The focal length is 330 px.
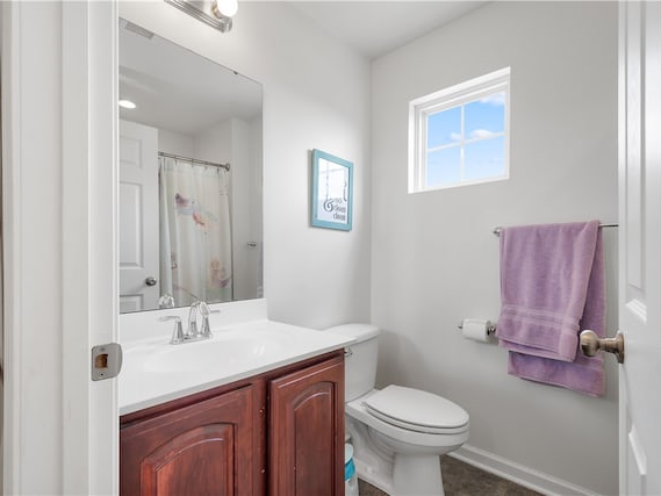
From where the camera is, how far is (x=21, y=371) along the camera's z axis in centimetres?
45

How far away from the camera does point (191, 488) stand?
31.3 inches

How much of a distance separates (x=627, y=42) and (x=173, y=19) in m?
1.47

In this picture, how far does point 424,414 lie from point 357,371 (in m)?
0.41

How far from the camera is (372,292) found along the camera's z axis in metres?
2.25

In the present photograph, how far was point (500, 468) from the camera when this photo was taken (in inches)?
66.9

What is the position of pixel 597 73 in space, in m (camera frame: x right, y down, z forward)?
(1.19, -0.77, 1.44)

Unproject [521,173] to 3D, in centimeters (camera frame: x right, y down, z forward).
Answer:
(97, -38, 166)

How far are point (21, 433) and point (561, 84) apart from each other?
2138mm

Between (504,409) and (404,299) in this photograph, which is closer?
(504,409)

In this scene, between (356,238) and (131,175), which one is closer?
(131,175)

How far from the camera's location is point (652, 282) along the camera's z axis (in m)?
0.42

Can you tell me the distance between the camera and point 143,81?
1.23 meters

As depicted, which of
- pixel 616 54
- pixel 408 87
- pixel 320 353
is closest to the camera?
pixel 320 353

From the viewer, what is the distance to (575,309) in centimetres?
141

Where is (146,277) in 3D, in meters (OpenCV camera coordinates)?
(-0.70, 0.11, 1.24)

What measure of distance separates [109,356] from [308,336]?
2.71 feet

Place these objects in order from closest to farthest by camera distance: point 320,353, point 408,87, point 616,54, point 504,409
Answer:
point 320,353 < point 616,54 < point 504,409 < point 408,87

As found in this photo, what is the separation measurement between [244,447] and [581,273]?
149cm

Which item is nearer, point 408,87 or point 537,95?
point 537,95

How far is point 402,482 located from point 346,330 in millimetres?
751

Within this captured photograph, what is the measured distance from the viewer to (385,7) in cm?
177

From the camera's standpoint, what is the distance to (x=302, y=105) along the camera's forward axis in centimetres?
179
